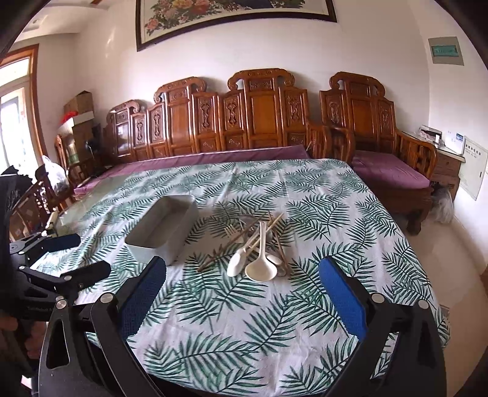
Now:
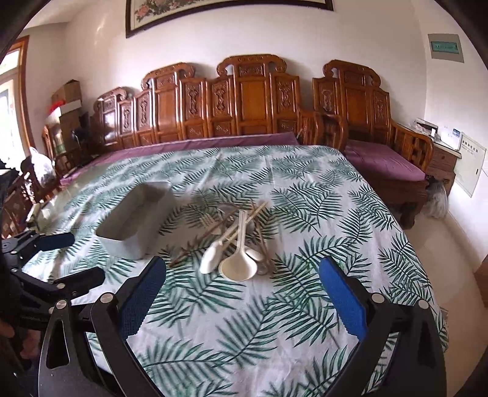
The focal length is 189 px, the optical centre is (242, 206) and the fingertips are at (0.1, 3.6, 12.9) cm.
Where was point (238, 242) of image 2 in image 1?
[260, 249]
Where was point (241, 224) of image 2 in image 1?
[262, 234]
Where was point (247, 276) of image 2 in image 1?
[268, 278]
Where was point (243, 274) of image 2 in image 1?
[265, 276]
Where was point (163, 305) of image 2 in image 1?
[194, 304]
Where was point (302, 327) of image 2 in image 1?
[316, 319]
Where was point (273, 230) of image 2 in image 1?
[289, 239]
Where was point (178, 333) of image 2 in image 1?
[209, 328]
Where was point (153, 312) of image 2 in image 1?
[185, 311]
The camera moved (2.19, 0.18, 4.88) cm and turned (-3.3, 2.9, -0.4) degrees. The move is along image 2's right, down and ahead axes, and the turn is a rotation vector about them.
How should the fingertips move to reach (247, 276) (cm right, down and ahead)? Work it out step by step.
Same point in image 1: (268, 278)
Lens distortion: too large to triangulate
Estimated depth: about 26.5 cm
Right of the camera: about 0.7 cm
Down from the camera: about 10.4 cm
Offset = (right, down, depth) - fingertips = (0.7, 10.4, 26.5) - (0.1, 3.6, 12.9) = (0.6, 6.8, 13.6) cm
Between the fingers? no
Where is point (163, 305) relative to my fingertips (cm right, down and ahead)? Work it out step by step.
Same point in image 1: (194, 304)
Lens distortion: too large to triangulate
Estimated depth: about 23.7 cm
Right of the camera: about -12.0 cm
Down from the camera: about 14.9 cm
Offset = (right, down, depth) - fingertips = (-12.0, 14.9, 23.7) - (0.1, 3.6, 12.9) = (-12.1, 11.3, 10.8) cm
Between the fingers? no
